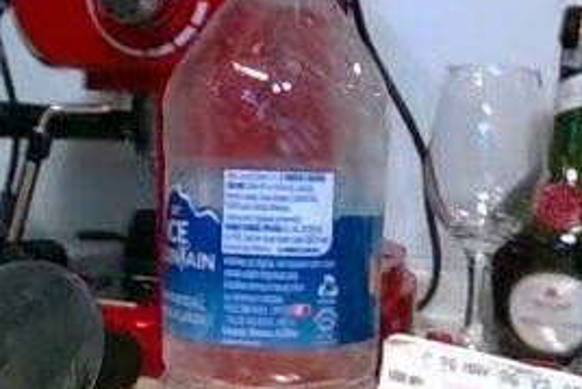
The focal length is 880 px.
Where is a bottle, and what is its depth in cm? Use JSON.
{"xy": [279, 101], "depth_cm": 21.8}
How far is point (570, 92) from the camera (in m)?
0.570
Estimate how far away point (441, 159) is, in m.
0.560
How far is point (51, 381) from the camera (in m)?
0.080
